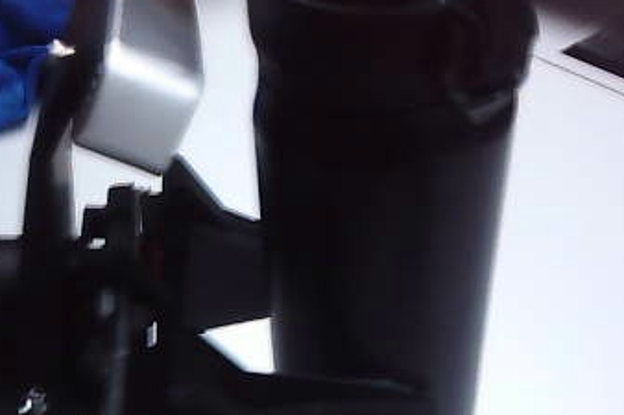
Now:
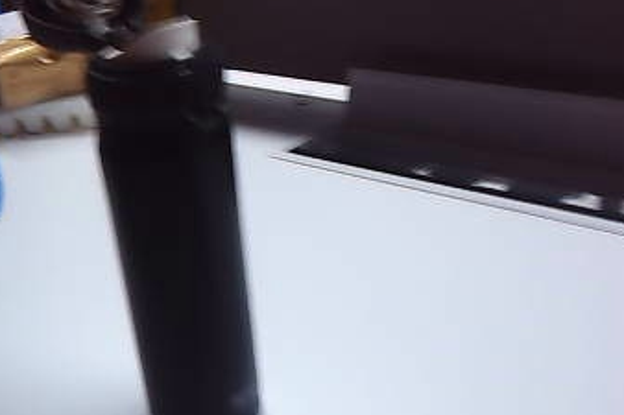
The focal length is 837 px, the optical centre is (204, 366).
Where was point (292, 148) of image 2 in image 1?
[568, 46]
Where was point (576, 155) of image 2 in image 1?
out of view
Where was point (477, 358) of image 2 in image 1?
out of view
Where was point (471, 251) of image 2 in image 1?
out of view
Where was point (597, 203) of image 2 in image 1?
out of view
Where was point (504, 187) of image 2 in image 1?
out of view
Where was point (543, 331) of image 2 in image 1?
out of view
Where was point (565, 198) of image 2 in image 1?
out of view
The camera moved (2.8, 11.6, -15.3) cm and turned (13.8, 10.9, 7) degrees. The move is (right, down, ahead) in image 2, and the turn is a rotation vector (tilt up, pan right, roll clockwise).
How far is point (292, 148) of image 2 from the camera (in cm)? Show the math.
Same point in image 1: (568, 46)
Lens distortion: small
With the camera's turn undone = (568, 46) rotated by (-13.8, -10.9, -7) degrees = (350, 245)
Disparity in y = 245 − 148 = 97 px
Pixels from centre = 245 − 366 = -121 px
Depth = (focal length × move down − pixels from centre × move ahead) ÷ disparity = (837 × 11.6 − (-121) × (-15.3)) ÷ 97 = (9709.2 − 1851.3) ÷ 97 = 7857.9 ÷ 97 = 81.0 cm
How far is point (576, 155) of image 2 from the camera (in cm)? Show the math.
Same point in image 1: out of view, so can't triangulate
Estimated depth ≈ 69.4 cm
